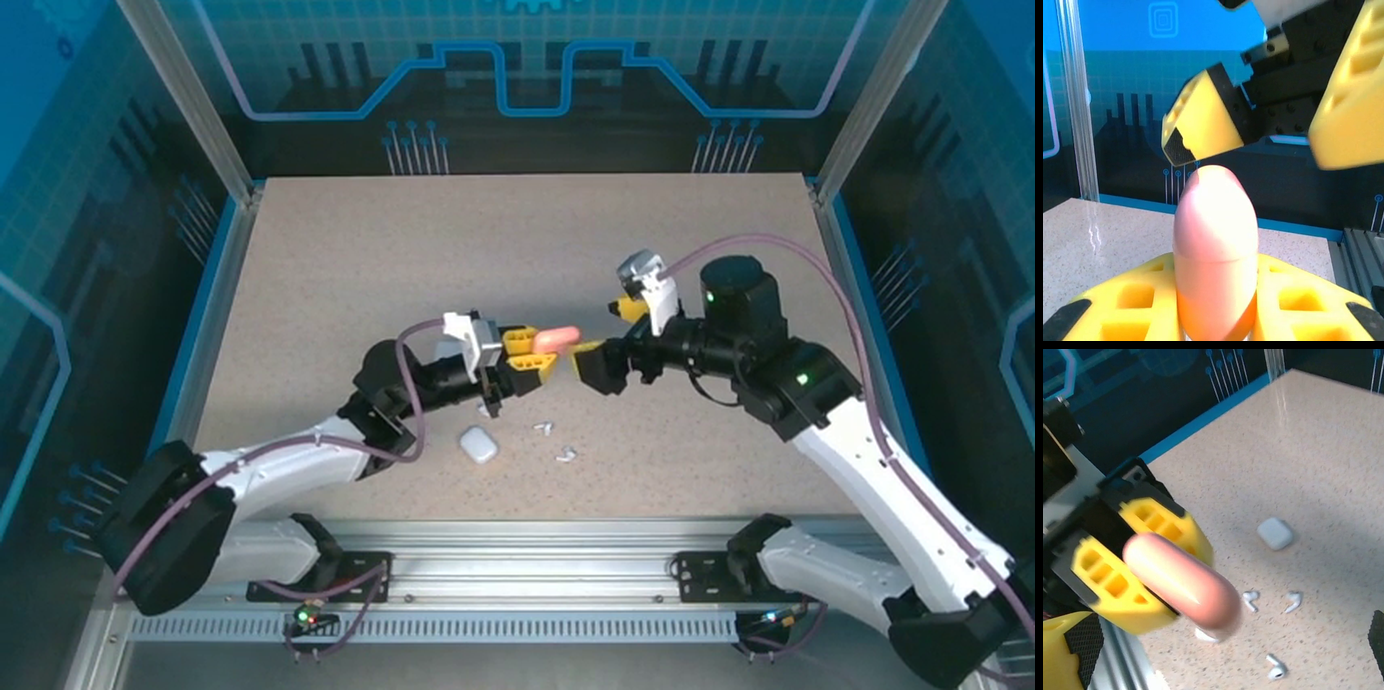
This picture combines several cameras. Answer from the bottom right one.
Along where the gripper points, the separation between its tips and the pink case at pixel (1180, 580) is 2.0 centimetres.
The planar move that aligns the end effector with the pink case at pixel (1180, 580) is 2.1 centimetres to the left and 0.4 centimetres up.
